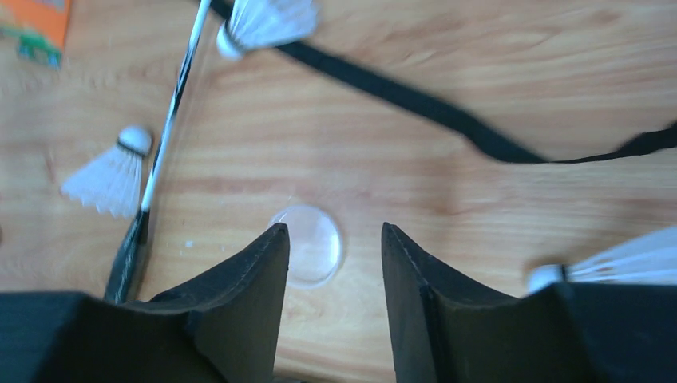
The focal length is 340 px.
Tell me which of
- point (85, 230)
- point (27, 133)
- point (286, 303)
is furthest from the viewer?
point (27, 133)

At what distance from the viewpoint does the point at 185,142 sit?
0.314m

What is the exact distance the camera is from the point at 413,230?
9.67 inches

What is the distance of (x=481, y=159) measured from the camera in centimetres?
22.8

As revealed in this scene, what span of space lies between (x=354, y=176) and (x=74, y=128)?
0.320 meters

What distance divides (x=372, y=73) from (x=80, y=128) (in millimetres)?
322

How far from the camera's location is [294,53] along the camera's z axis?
27.0cm

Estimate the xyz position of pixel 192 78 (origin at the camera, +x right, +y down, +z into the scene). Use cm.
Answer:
(-12.9, -10.1, 30.8)

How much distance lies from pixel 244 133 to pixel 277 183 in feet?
0.174

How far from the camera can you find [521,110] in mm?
219

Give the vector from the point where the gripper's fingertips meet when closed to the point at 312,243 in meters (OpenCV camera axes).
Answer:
(-0.012, 0.025, 0.124)

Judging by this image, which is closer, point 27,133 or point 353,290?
point 353,290

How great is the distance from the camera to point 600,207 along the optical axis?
20.6 centimetres

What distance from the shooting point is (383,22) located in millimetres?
247

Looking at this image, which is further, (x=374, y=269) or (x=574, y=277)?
(x=374, y=269)

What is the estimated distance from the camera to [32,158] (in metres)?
0.393

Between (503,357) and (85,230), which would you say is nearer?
(503,357)

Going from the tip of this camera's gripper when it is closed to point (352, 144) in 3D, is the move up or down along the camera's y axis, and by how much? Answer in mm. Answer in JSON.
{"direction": "up", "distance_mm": 52}

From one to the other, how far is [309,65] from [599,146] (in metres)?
0.203

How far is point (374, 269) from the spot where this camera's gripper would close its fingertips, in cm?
12.1

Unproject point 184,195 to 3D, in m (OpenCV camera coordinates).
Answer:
(-0.139, 0.005, 0.317)

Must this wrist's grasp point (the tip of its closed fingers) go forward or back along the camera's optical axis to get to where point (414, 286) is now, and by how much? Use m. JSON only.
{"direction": "back", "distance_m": 0.066}

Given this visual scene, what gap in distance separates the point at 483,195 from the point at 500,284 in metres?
0.060

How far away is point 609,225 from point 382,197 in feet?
0.460

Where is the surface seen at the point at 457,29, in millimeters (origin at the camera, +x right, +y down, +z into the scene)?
(82, -108, 230)

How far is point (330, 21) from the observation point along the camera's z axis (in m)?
0.260

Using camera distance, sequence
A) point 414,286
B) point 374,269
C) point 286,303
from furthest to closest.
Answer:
point 286,303 → point 374,269 → point 414,286
